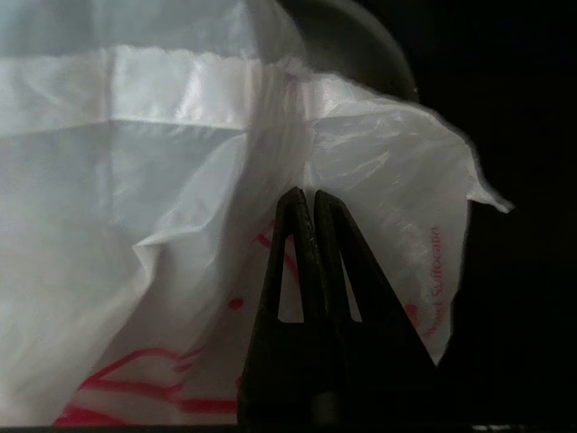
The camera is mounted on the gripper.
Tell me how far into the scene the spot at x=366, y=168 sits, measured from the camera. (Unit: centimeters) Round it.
14 centimeters

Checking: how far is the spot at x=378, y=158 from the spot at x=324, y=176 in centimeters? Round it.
2 centimeters

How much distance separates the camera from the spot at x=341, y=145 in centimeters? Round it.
14 centimeters

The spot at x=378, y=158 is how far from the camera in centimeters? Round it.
14 centimeters

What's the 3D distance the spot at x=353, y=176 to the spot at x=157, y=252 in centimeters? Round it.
8 centimeters

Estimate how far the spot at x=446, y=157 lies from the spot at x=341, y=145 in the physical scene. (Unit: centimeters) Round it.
4 centimeters

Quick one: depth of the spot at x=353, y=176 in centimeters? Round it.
14 centimeters

